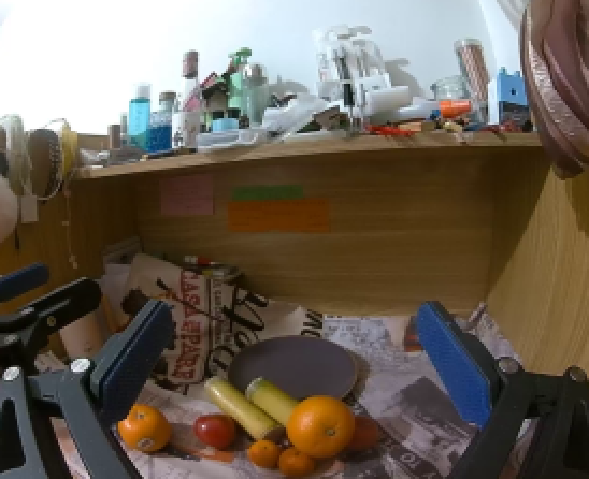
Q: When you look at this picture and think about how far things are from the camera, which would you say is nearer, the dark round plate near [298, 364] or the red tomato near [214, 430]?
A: The red tomato is closer.
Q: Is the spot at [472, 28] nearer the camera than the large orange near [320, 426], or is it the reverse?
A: It looks like the large orange near [320, 426] is nearer.
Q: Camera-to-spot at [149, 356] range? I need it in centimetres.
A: I'd estimate 8.3 cm.
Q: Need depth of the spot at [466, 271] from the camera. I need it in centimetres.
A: I'd say 47.7 cm.
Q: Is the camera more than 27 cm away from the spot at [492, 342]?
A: yes
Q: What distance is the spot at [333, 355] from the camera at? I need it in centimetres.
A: 44.6 cm, roughly.
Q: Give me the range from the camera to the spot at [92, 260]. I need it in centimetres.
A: 49.7 cm, roughly.
